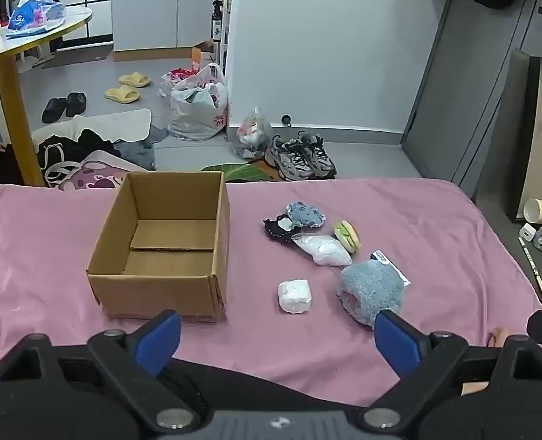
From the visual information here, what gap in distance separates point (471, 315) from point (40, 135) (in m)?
1.858

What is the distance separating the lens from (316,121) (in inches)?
64.80

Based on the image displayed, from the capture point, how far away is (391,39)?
1.380m

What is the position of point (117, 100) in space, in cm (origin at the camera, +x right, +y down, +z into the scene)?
(-87.4, -68.5, 179.4)

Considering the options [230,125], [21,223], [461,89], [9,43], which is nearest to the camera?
[21,223]

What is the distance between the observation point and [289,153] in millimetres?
1415

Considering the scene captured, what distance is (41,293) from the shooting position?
0.430 metres

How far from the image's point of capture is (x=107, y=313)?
16.80 inches

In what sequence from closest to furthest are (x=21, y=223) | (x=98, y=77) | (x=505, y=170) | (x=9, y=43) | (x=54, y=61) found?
(x=21, y=223) → (x=9, y=43) → (x=505, y=170) → (x=98, y=77) → (x=54, y=61)

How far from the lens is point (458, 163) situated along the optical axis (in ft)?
4.476

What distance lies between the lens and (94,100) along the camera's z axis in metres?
1.837

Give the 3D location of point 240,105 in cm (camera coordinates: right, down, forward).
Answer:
(-13.9, -51.7, 153.1)

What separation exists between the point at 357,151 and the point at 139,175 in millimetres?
1351

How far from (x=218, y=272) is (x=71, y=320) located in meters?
0.226

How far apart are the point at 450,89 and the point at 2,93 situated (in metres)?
1.706

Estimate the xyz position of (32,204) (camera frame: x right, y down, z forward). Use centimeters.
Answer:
(-44.5, -3.3, 55.1)

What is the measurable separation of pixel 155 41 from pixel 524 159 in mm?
2452

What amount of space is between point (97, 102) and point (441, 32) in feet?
6.131

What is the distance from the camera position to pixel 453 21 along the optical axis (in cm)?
124.5

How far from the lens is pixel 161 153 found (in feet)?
4.883

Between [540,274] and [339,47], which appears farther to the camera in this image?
[339,47]

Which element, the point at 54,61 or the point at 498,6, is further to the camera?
the point at 54,61

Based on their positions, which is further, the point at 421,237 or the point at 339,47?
the point at 339,47
